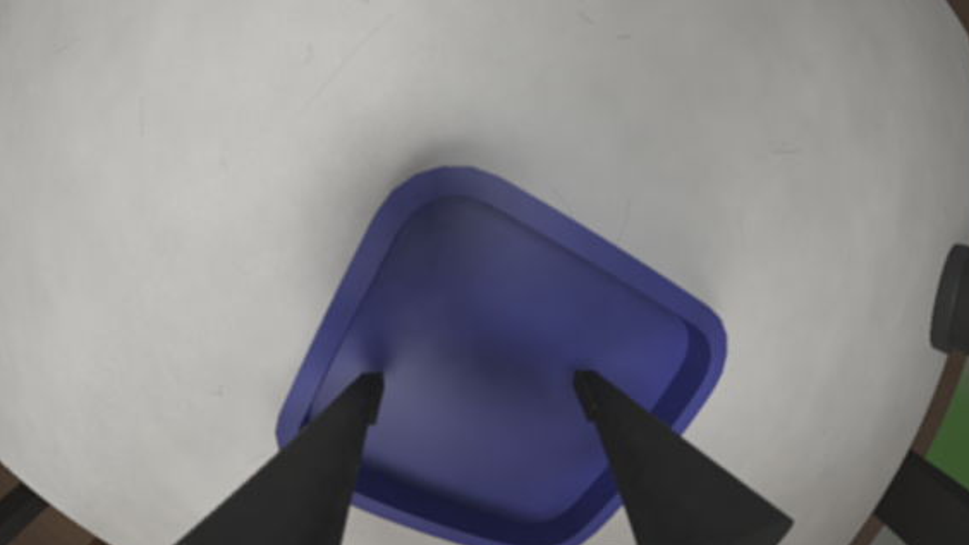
1. Looking at the image, is point (x=796, y=351) situated on the gripper's left or right?
[A] right [B] left
A
2. Tell me if point (x=873, y=183) is further right than the fingers.
[A] Yes [B] No
A
3. What's the range from the camera to the tray at (x=499, y=361)? A rough figure will do.
5 inches
4. How much more forward travel do the fingers need to be level with point (x=873, y=183)?
[A] 2 inches [B] 1 inch
B
